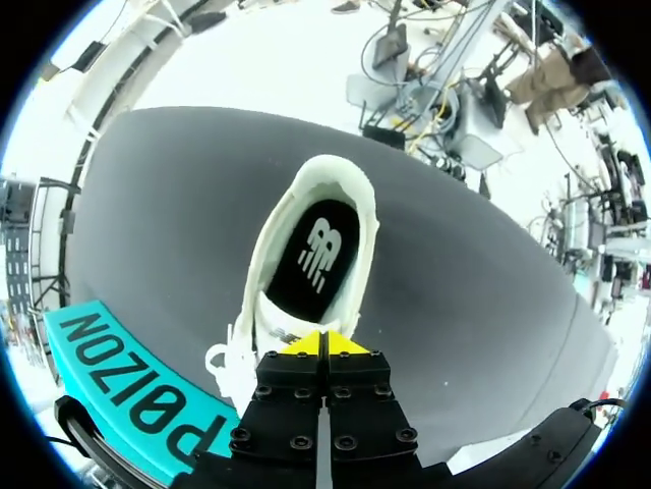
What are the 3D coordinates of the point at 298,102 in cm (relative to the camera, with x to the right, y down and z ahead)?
(-15.5, -82.9, 99.4)

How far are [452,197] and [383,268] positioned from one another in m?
0.123

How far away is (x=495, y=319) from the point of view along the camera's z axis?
0.724 feet

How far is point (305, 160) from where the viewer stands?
0.739ft

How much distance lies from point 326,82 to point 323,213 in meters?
1.259

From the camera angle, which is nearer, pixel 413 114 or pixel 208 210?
pixel 208 210

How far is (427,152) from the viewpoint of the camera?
85.7cm

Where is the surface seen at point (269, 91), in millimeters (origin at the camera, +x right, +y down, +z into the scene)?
(-345, -959, 1004)

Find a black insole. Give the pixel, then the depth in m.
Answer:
(314, 260), 0.184 m

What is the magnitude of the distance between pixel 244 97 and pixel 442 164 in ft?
3.879

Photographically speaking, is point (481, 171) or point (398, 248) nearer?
point (398, 248)

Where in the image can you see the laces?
[222,359]

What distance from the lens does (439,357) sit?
0.730 ft

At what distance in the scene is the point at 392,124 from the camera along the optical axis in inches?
33.73

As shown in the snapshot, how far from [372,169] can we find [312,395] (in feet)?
0.724

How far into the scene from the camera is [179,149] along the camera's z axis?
0.229 meters

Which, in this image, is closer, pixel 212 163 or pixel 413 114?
pixel 212 163

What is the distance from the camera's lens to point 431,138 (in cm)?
84.1

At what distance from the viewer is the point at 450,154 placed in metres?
0.847
